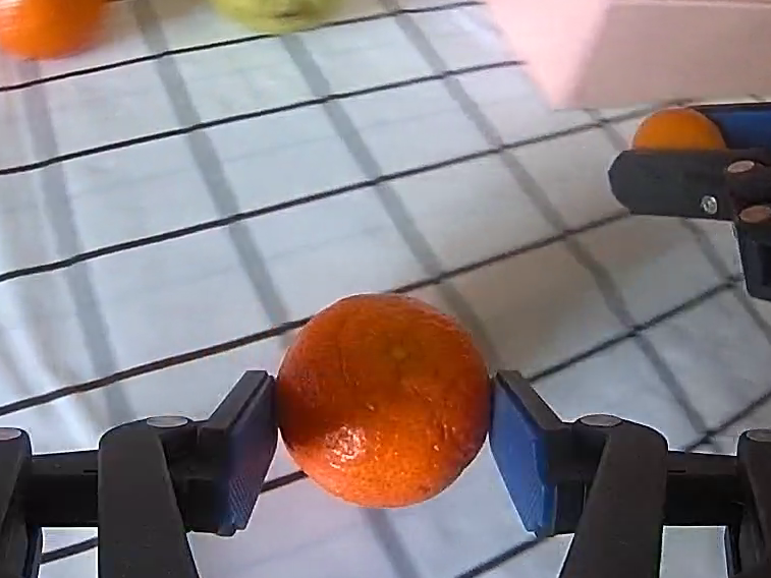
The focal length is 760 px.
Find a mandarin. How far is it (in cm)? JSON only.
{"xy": [383, 398], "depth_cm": 12.5}
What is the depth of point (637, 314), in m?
0.220
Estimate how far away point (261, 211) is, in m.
0.222
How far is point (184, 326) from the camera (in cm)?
19.2
